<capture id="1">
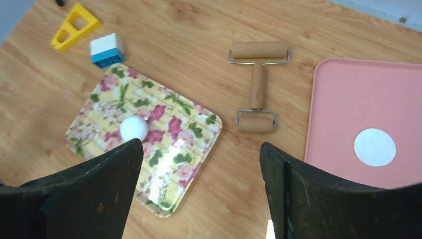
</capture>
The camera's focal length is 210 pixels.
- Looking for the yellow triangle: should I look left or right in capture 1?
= left
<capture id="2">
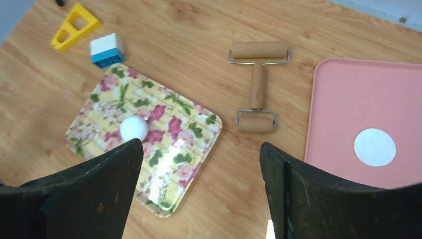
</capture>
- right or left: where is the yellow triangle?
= left
